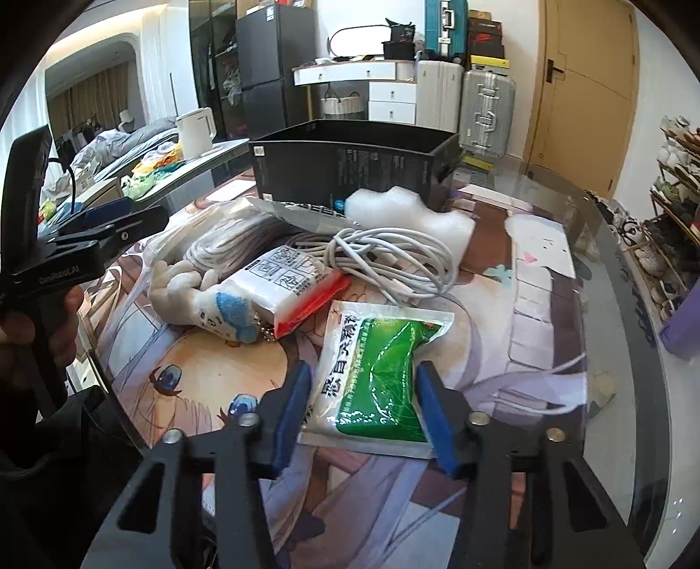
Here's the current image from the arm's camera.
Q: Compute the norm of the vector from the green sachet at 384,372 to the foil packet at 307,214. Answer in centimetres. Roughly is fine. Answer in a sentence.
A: The green sachet at 384,372 and the foil packet at 307,214 are 10 centimetres apart.
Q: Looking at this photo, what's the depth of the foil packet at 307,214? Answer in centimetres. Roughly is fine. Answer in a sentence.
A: The camera sees the foil packet at 307,214 at a depth of 15 centimetres.
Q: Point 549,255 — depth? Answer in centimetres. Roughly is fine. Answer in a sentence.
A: From where the picture was taken, point 549,255 is about 21 centimetres away.
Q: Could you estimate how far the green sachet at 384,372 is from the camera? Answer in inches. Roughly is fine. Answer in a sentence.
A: The camera sees the green sachet at 384,372 at a depth of 4 inches.
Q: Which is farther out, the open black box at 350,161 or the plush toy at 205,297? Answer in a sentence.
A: Comparing the plush toy at 205,297 and the open black box at 350,161, the more distant object is the open black box.
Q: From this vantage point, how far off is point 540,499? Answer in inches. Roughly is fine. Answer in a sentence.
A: Point 540,499 sits 2 inches from the camera.
